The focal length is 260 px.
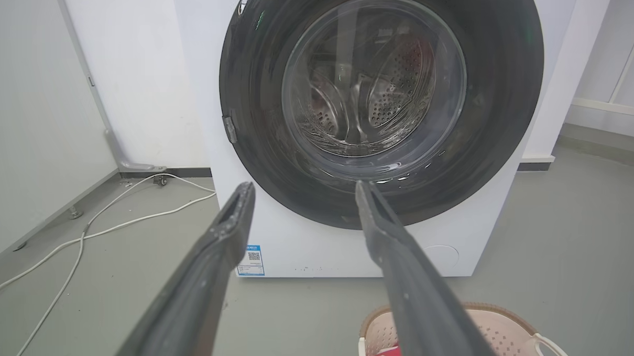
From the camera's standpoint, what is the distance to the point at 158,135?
1146mm

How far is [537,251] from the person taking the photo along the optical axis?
2.562ft

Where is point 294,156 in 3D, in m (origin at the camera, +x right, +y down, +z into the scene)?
(-0.043, -0.040, 0.481)

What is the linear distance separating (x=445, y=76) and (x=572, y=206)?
972mm

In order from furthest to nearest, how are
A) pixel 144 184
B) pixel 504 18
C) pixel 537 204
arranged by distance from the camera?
pixel 144 184
pixel 537 204
pixel 504 18

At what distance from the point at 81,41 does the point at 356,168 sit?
1.172 meters

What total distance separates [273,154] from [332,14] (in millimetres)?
245

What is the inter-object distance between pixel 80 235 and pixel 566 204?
1832 mm

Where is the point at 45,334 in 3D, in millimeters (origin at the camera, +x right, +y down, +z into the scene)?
(-666, 387, 579)

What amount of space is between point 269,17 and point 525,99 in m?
0.407

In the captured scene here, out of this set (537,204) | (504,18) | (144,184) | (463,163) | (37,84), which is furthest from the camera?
(144,184)

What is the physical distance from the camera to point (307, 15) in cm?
36.6

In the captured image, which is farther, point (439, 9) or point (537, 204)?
point (537, 204)

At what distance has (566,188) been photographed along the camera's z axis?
106.2cm

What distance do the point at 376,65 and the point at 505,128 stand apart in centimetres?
23.7

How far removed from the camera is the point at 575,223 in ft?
2.873

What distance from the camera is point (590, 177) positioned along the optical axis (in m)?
1.134

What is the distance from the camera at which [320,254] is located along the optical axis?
2.099 ft

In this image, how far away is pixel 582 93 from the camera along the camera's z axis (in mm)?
1392

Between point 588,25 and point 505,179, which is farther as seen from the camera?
point 588,25

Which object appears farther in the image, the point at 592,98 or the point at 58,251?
the point at 592,98

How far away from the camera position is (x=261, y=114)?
43.5cm

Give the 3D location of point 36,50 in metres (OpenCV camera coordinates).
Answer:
(-0.917, -0.417, 0.756)
